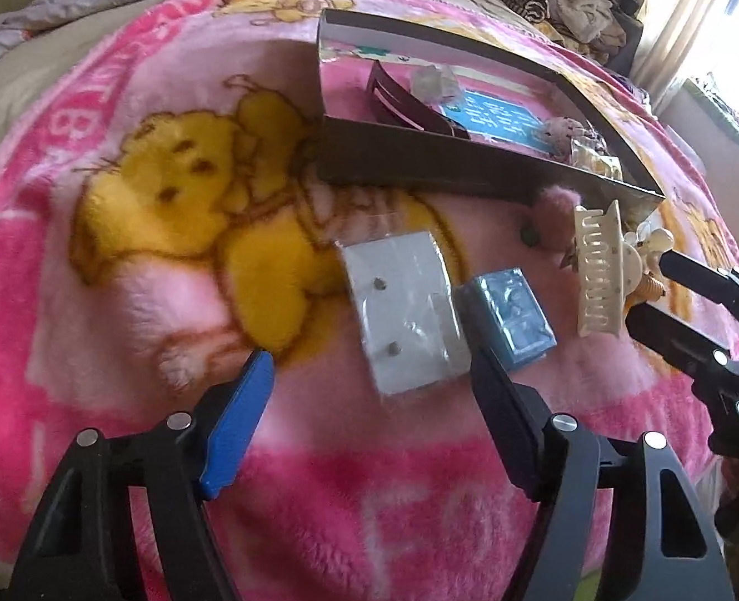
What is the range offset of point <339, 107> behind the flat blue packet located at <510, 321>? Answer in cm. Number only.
7.7
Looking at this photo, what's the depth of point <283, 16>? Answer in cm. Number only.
29.8
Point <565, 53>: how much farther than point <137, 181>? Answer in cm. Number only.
42.4
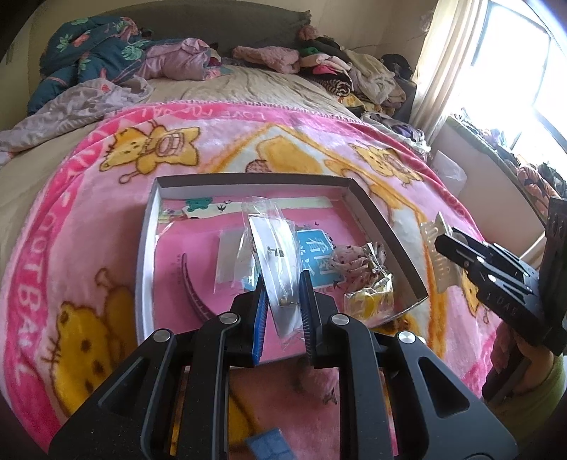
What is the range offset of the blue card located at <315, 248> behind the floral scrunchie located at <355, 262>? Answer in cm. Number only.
3.7
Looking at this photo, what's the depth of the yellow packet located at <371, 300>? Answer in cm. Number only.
20.5
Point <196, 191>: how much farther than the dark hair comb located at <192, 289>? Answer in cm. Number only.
10.5
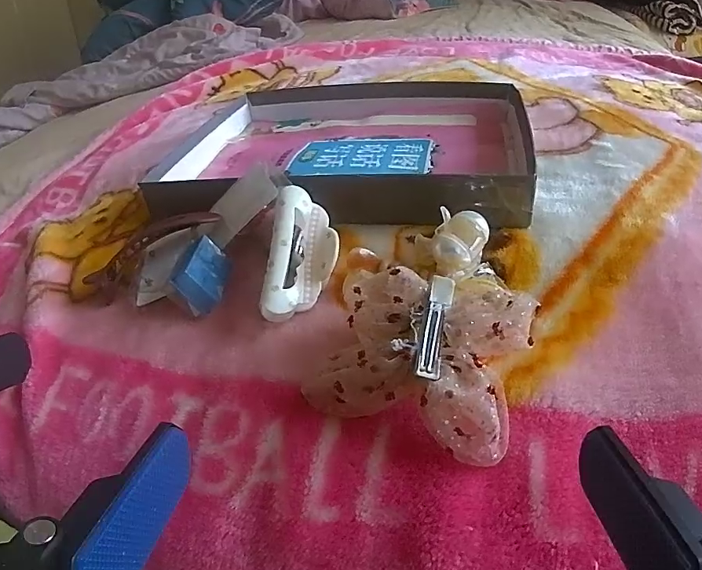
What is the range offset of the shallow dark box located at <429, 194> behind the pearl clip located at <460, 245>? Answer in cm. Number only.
5.2
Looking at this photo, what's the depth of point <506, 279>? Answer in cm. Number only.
27.8
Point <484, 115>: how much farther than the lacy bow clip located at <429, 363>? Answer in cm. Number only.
27.3
